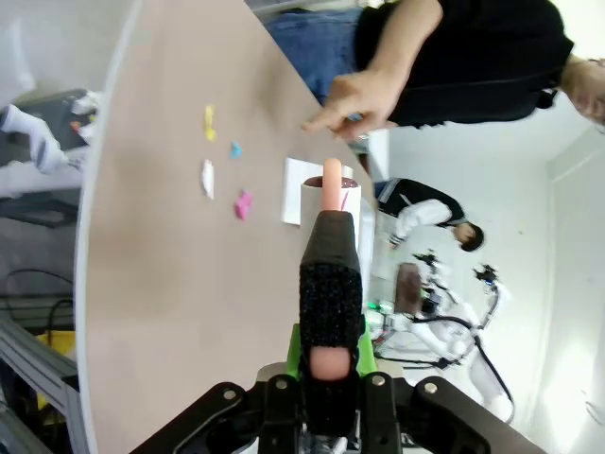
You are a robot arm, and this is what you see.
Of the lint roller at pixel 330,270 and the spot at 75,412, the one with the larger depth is the spot at 75,412.
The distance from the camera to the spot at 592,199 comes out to 2.18 metres.
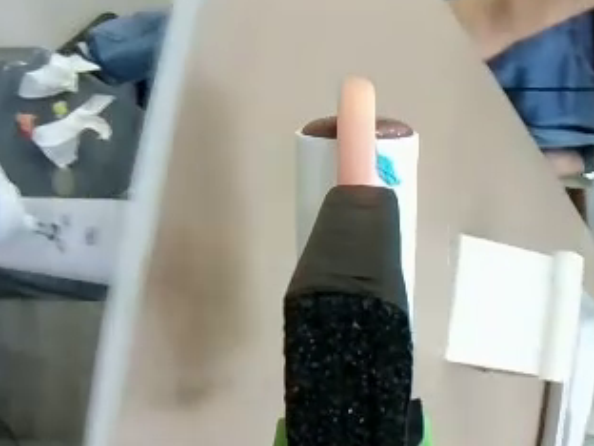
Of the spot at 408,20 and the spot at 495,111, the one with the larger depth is the spot at 495,111.
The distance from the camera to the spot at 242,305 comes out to 0.31 metres.
